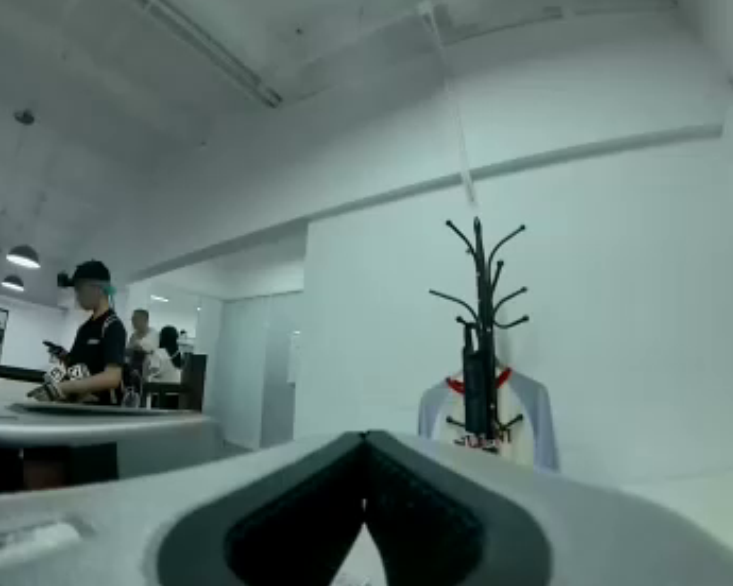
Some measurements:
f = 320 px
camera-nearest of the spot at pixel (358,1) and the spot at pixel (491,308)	the spot at pixel (491,308)
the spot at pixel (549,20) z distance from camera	1.45 m
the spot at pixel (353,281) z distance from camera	1.84 m
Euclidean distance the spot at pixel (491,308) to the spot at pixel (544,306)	0.38 m
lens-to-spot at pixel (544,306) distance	1.27 m
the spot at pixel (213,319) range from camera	5.48 m
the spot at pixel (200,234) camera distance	2.86 m
